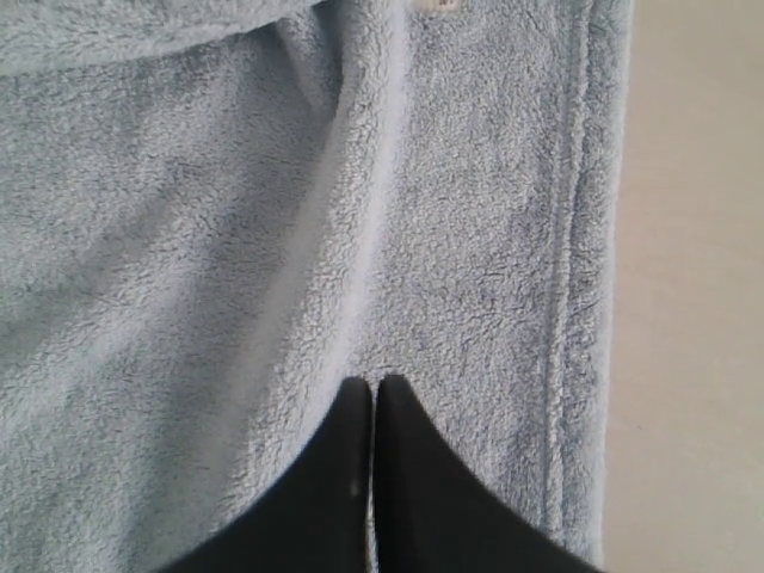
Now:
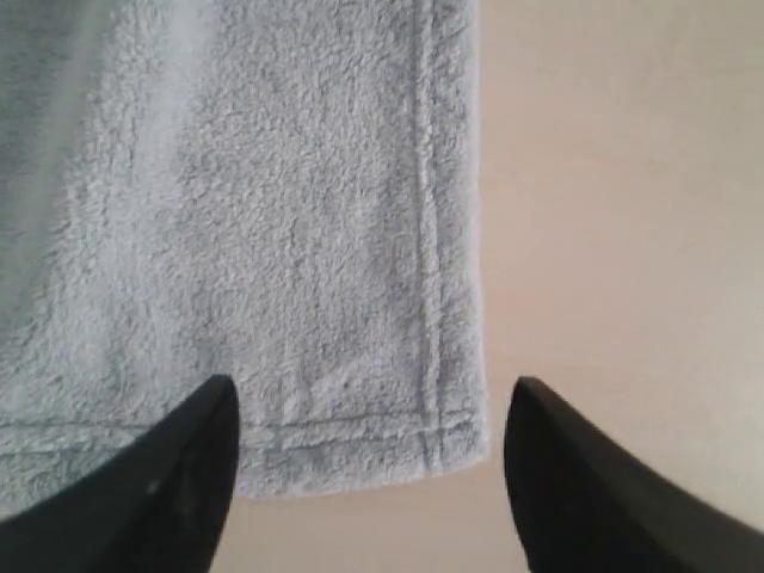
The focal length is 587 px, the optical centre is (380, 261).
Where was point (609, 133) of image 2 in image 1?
[749, 385]
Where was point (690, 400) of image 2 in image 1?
out of view
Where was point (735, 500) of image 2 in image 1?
out of view
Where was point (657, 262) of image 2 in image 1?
out of view
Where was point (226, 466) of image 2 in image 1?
on the gripper
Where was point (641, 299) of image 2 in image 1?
out of view
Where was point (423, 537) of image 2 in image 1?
out of view
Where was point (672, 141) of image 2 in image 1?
out of view
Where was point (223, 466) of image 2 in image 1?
on the gripper
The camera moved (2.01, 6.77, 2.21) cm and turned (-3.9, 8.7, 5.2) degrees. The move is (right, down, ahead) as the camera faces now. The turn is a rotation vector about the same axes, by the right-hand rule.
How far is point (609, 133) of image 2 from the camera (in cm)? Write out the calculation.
Match in image 1: (749, 385)
Lens distortion: small
Corrected for the turn = (749, 385) rotated by (3.9, -8.7, -5.2) degrees = (639, 309)
Shift in y = 309 - 133 = 176 px
Pixels from centre = 309 - 261 = 48 px
Depth = (focal length · move down - pixels from centre · move ahead) / shift = (587 · 6.77 - 48 · 2.21) / 176 = (3973.99 - 106.08) / 176 = 3867.91 / 176 = 22.0 cm
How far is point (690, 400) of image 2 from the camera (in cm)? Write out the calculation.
Match in image 1: out of view, so can't triangulate
Estimated depth ≈ 23.0 cm
